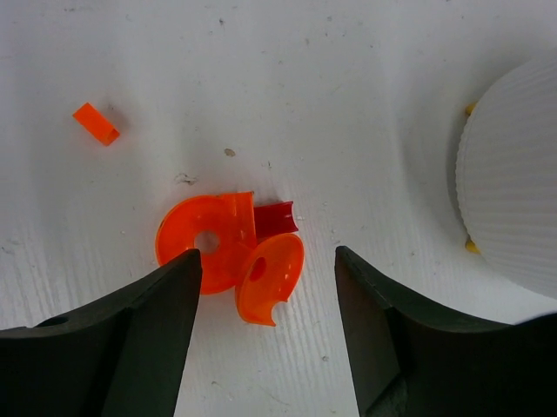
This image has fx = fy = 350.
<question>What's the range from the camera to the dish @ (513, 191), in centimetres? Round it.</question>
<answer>~16 cm</answer>
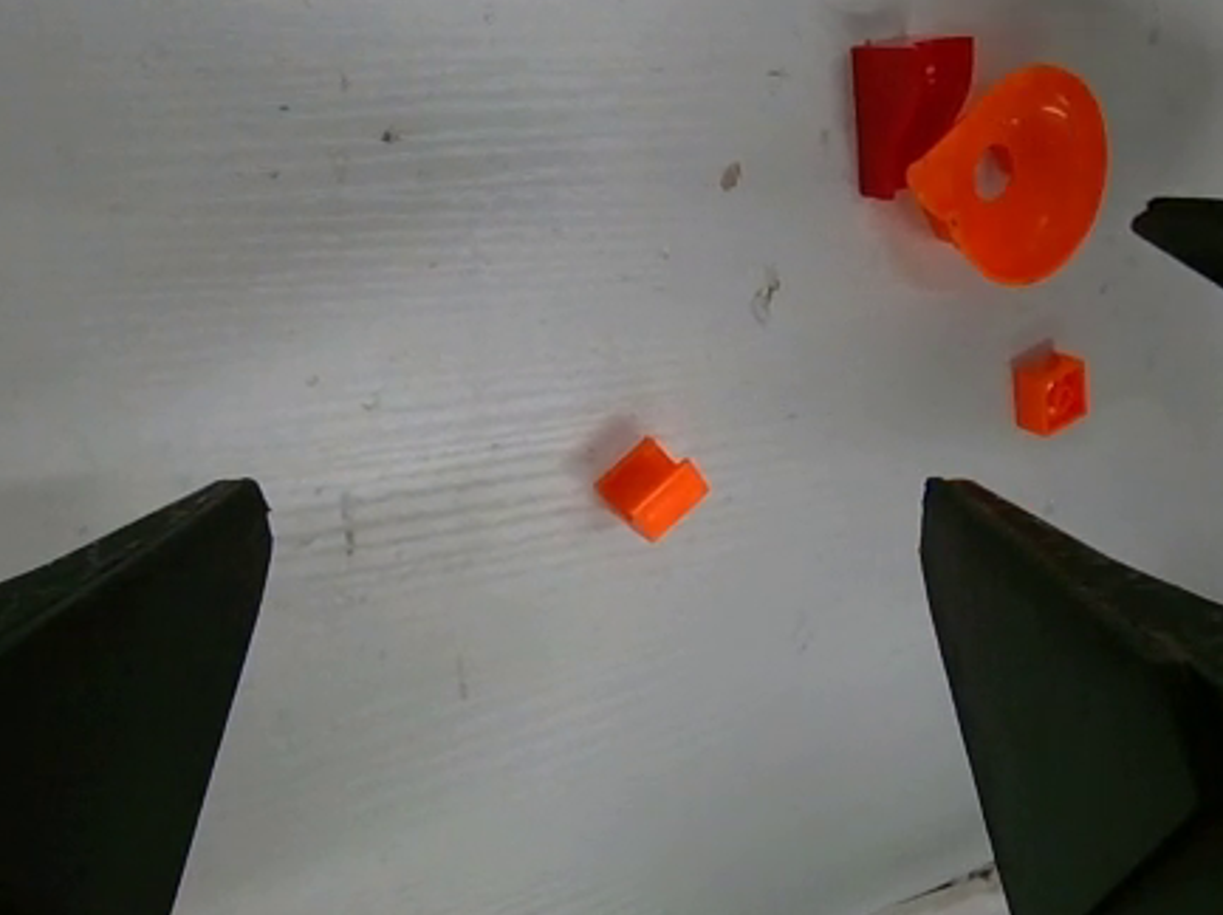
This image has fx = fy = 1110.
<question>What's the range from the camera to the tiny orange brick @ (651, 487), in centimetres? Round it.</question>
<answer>~22 cm</answer>
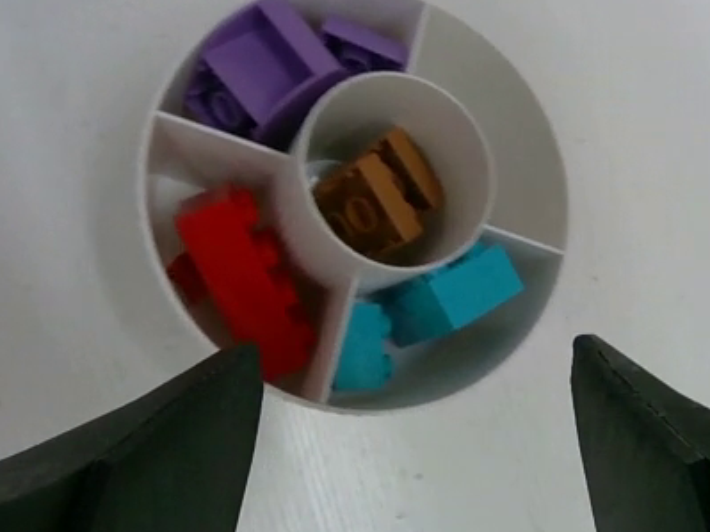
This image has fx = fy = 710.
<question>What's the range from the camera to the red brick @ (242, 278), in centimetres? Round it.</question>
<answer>~23 cm</answer>
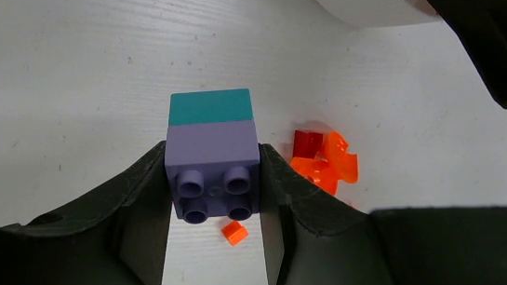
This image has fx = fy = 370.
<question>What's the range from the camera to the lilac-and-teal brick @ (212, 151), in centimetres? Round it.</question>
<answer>~12 cm</answer>
